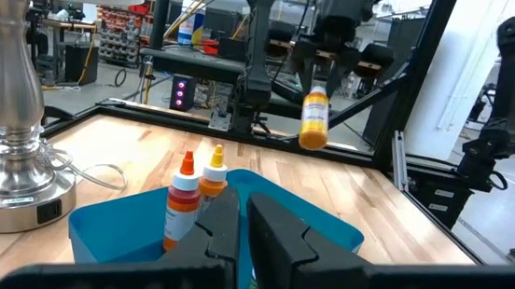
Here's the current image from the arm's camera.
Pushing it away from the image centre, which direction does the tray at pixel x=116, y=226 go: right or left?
left
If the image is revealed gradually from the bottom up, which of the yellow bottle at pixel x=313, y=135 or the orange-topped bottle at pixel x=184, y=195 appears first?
the orange-topped bottle
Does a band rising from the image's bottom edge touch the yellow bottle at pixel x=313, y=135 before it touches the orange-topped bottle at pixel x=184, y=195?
no
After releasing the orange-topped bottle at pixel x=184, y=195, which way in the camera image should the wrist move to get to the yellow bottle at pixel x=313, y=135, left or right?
right
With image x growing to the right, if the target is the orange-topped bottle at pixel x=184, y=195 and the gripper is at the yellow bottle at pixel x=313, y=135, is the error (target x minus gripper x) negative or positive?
negative
